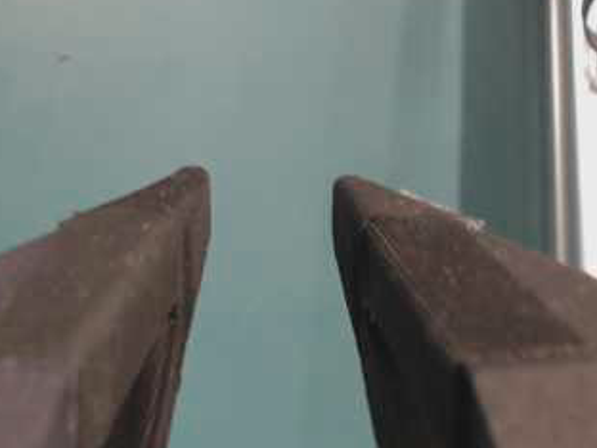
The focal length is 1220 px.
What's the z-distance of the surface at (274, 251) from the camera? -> Approx. 30.3cm
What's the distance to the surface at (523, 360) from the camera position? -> Approx. 8.0cm
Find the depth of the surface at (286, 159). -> Approx. 31.5cm
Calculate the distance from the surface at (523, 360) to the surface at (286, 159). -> Approx. 23.7cm
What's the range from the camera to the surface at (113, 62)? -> Approx. 32.3cm
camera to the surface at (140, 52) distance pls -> Approx. 32.5cm
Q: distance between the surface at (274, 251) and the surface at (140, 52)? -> Approx. 6.8cm
